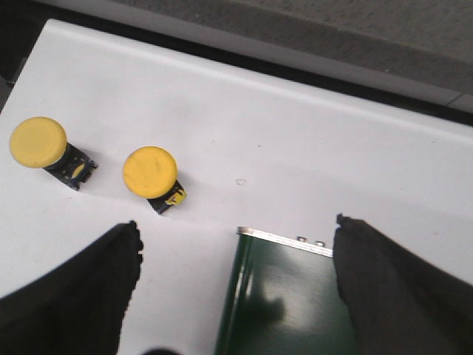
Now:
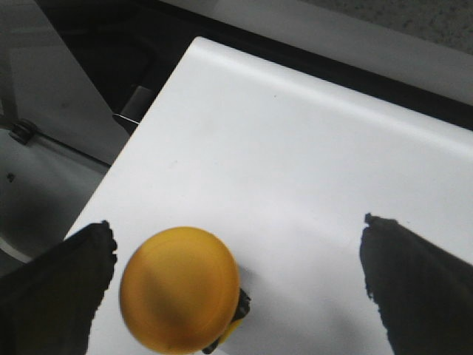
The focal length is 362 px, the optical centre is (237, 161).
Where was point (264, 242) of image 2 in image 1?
[104, 137]
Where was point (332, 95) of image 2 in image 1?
[141, 48]
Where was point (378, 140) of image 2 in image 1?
[169, 73]
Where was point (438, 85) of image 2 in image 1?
[195, 36]
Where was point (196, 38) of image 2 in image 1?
[49, 19]
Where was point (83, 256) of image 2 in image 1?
on the gripper
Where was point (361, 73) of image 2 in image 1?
[157, 33]
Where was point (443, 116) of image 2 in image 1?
[205, 54]
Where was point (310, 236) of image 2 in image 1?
[131, 130]
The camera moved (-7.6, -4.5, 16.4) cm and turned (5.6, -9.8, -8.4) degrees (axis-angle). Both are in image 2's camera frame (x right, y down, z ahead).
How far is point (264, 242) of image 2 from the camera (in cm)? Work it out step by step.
In image 1: (104, 137)
Lens distortion: small
Corrected for the turn = (104, 137) rotated by (-5.6, 9.8, 8.4) degrees = (173, 159)
Disparity in x = 173 - 264 = -91 px
Pixels from centre = 173 - 237 = -64 px
Depth = (focal length * move right - pixels from centre * move ahead) / disparity = (362 * (-7.6) - (-64) * 16.4) / (-91) = (-2751.2 - (-1049.6)) / (-91) = -1701.6 / (-91) = 18.7 cm
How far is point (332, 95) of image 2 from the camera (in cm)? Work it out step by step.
In image 1: (141, 48)
Lens distortion: small
Corrected for the turn = (141, 48) rotated by (-5.6, 9.8, 8.4) degrees = (220, 80)
Disparity in x = 220 - 332 = -112 px
Pixels from centre = 220 - 237 = -17 px
Depth = (focal length * move right - pixels from centre * move ahead) / disparity = (362 * (-7.6) - (-17) * 16.4) / (-112) = (-2751.2 - (-278.8)) / (-112) = -2472.4 / (-112) = 22.1 cm
